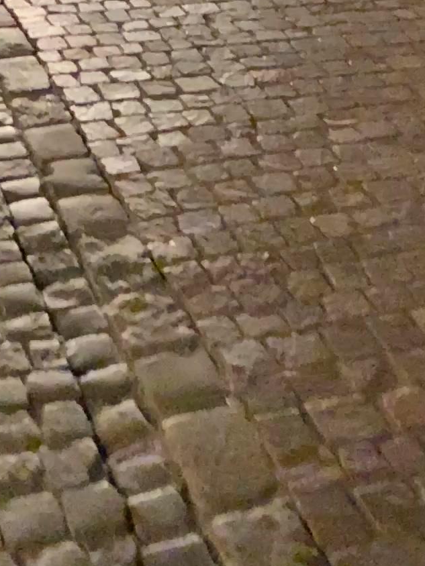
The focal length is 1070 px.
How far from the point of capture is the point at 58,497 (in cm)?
177

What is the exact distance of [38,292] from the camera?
224 cm

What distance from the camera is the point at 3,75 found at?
3157mm

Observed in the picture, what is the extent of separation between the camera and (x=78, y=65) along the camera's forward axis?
325 centimetres

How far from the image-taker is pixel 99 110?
9.79 ft

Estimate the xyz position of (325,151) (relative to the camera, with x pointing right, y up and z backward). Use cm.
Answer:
(30, 35, -284)

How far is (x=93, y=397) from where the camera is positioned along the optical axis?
6.51 ft

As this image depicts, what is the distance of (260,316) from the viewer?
222 cm

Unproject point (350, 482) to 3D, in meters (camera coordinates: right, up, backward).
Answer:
(0.23, -0.33, -1.83)

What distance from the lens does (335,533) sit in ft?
5.73

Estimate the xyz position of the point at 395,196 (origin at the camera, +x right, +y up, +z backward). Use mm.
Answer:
(455, 216, -2648)

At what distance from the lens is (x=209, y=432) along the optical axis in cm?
192
